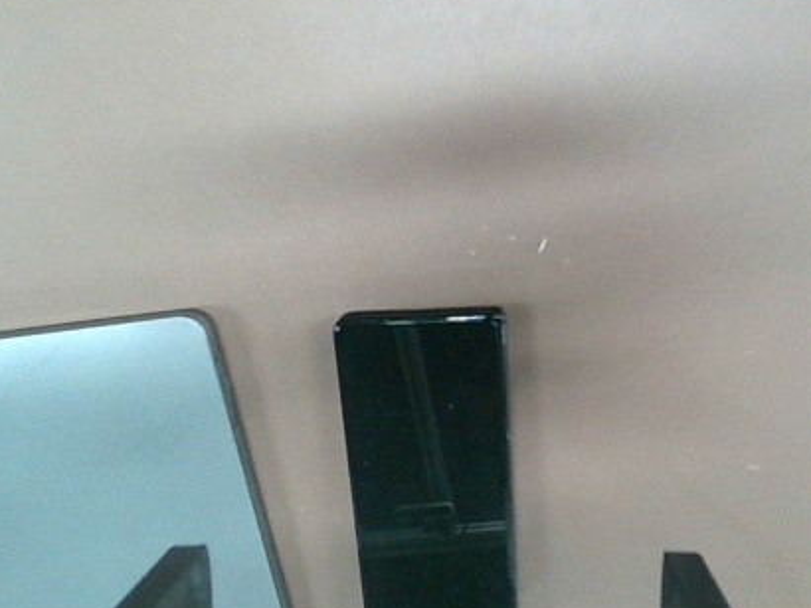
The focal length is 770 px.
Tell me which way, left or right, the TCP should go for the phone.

left

